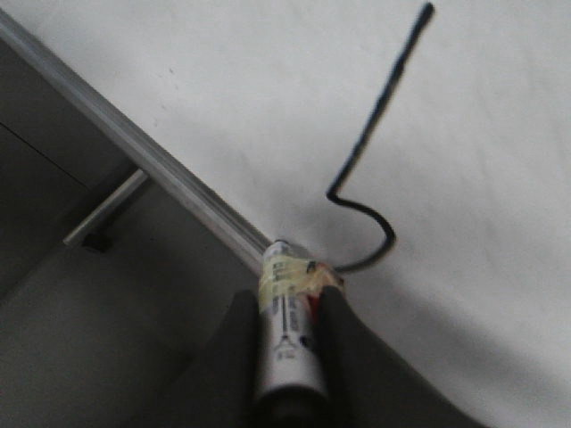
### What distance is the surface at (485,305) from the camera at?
15.2 cm

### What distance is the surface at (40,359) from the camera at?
119.0 cm

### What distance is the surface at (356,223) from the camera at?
17.5 cm

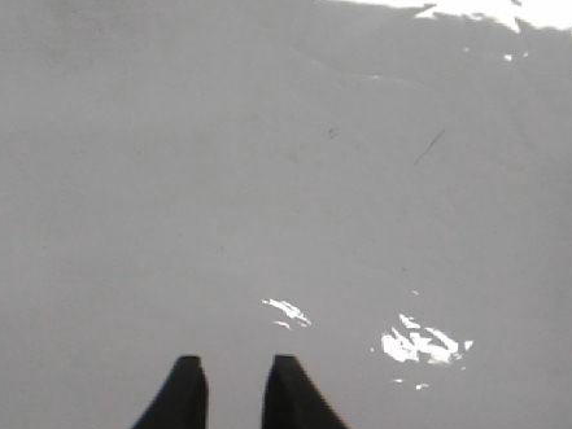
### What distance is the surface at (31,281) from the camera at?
22.5 cm

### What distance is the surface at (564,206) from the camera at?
24.6 cm

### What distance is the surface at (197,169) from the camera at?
23.3 cm

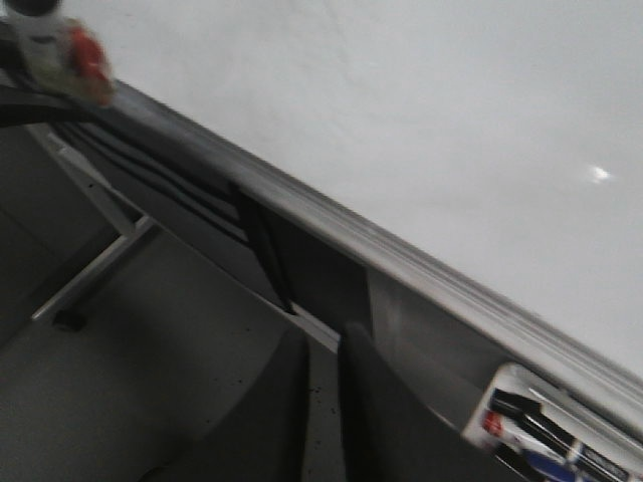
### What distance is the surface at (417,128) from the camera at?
22.1 cm

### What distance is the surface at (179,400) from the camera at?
115.2 cm

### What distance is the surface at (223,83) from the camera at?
27.8 cm

